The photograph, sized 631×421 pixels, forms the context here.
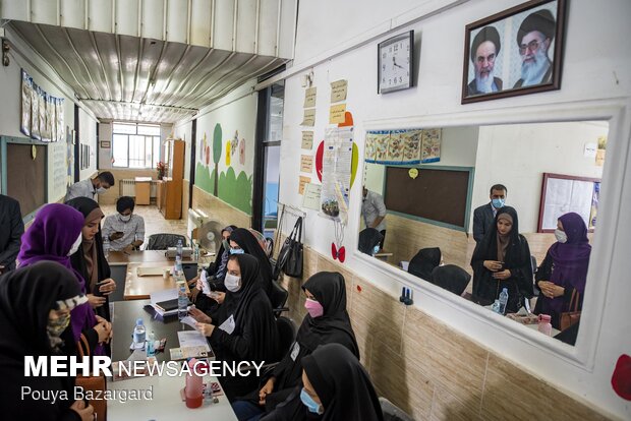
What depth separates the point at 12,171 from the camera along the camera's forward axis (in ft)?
13.2

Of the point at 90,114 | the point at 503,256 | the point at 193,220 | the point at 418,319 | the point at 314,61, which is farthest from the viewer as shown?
the point at 90,114

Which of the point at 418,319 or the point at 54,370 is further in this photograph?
the point at 418,319

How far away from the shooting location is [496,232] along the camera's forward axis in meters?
2.06

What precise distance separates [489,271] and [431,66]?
3.90 ft

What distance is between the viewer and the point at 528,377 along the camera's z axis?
172 cm

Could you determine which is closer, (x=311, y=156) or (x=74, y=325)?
(x=74, y=325)

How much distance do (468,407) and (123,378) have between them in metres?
1.73

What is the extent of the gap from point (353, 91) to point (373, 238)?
3.84 ft

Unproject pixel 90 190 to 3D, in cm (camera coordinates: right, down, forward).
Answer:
(-333, -29, 618)

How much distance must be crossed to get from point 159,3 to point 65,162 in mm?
4837

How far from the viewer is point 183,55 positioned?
175 inches

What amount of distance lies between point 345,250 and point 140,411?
1.85m

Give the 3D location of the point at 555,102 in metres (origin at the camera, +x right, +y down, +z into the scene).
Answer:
(0.95, -0.43, 1.67)

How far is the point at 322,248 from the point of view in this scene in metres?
3.76

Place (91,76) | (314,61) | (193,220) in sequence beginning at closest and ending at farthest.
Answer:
(314,61)
(91,76)
(193,220)

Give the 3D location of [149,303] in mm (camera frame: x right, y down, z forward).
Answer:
(-1289, 721, 3242)

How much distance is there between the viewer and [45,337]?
5.23ft

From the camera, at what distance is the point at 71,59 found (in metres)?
4.91

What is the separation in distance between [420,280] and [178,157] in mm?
11421

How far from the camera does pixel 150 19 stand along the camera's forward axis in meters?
3.83

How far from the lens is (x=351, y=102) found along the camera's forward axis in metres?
3.28

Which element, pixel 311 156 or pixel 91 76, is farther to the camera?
pixel 91 76
